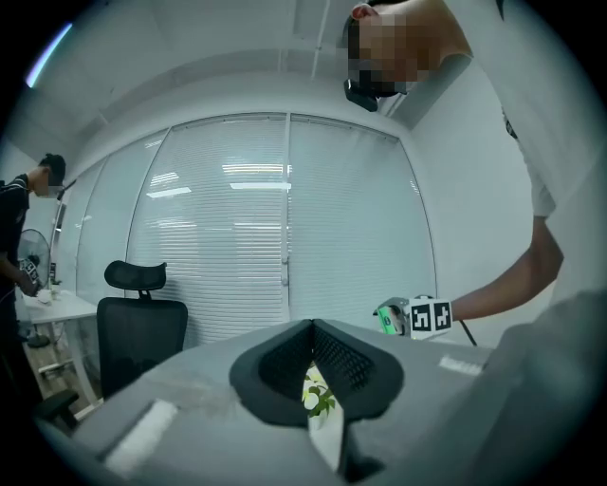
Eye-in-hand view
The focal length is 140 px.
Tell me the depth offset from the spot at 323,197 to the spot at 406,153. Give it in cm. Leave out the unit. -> 14.0
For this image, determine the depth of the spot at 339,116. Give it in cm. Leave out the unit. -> 89.7
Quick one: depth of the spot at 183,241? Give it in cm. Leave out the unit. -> 65.6
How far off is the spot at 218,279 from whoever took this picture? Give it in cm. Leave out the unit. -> 65.7
